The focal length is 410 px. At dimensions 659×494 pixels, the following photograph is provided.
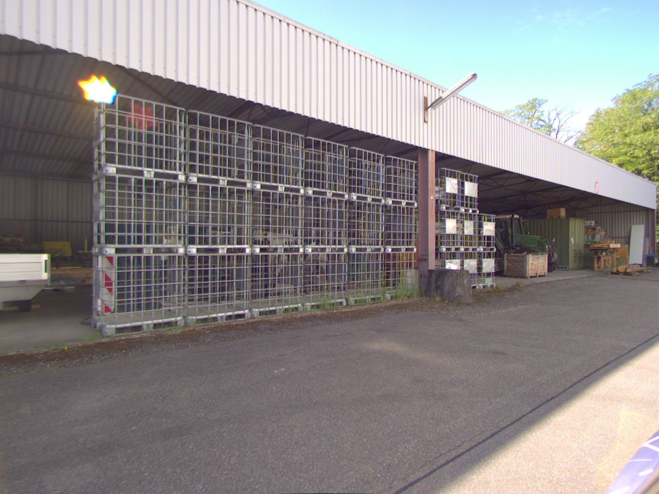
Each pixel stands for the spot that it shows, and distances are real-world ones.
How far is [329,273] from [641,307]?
288 inches

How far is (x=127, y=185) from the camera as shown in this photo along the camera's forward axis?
22.6ft

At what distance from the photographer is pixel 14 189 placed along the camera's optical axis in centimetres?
1656

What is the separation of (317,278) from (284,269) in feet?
6.59

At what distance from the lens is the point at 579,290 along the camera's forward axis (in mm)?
12773

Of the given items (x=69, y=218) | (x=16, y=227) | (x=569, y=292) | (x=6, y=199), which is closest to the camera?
(x=569, y=292)

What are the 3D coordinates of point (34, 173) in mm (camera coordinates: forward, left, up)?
(16911, 12262, 2932)

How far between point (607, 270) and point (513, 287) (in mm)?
12519

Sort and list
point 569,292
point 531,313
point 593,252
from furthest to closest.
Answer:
point 593,252, point 569,292, point 531,313

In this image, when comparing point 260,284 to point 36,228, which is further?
point 36,228

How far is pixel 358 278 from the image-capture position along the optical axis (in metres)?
11.4

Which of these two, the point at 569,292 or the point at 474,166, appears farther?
the point at 474,166

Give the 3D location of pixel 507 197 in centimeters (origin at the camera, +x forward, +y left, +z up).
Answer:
(2868, -1249, 333)

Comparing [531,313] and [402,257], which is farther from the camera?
[402,257]

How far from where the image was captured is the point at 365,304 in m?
9.20

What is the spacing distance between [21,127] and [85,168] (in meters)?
5.04

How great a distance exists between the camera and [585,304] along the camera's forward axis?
9.92 metres

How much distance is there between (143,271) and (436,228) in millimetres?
9514

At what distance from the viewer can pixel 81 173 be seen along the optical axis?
1768 centimetres

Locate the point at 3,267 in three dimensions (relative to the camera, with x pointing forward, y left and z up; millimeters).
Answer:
(6386, 5093, -305)

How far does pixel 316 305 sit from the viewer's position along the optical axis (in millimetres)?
8645

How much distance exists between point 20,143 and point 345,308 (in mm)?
12676

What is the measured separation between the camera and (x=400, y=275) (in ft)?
33.6
